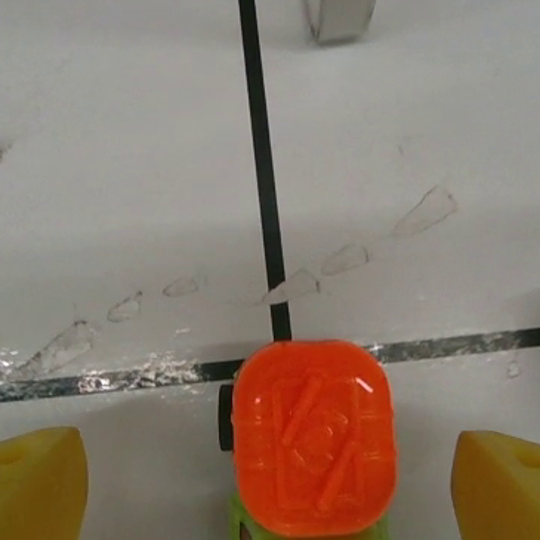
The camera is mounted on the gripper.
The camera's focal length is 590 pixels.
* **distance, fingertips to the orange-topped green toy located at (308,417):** 11mm
